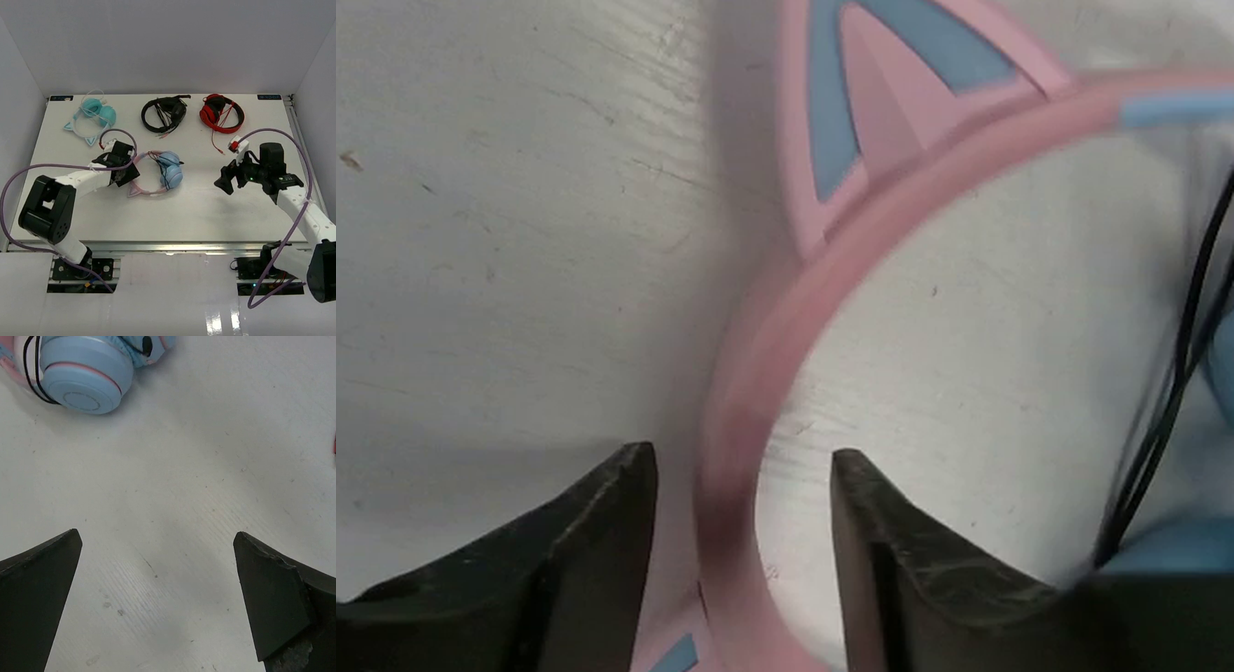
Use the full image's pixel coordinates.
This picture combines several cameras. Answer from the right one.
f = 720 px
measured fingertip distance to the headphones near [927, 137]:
2.9 inches.
